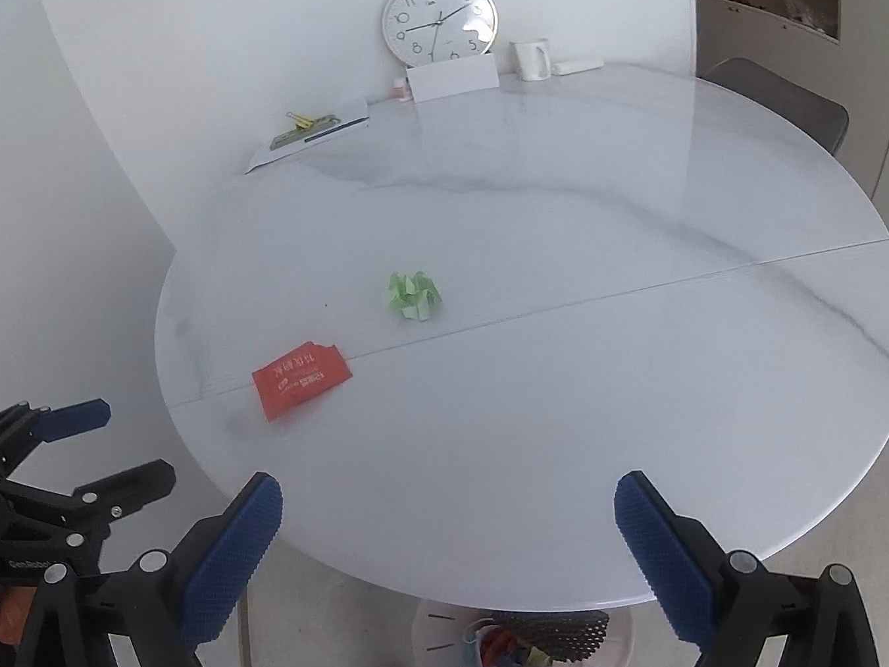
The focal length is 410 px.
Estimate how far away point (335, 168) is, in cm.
62.3
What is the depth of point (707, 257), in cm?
35.3
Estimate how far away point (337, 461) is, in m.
0.309
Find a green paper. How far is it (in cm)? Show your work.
Position in the image: (413, 295)
Edge pixels: (390, 278), (431, 307)
Span in the image = √((431 − 390)² + (307 − 278)²) = 50 px
True span ≈ 4.7 cm
Distance from the camera = focal length × true span / span in the image = 410 × 4.7 / 50 = 38.5 cm
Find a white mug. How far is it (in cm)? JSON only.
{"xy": [533, 54], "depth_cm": 69.1}
